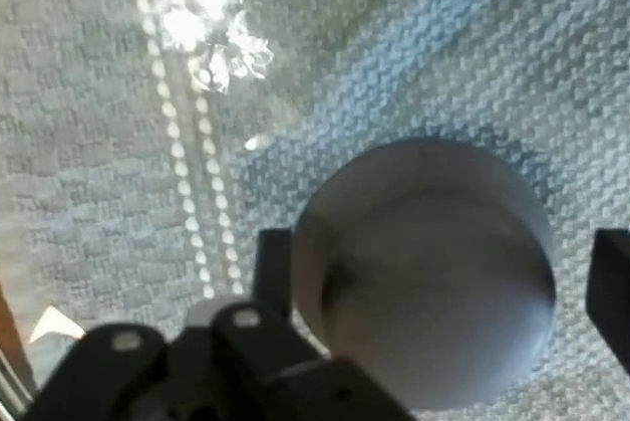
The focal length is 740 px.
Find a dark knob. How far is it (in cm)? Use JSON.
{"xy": [437, 288], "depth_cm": 15.6}
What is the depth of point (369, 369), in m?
0.161
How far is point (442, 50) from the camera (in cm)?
18.8
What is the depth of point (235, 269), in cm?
20.7
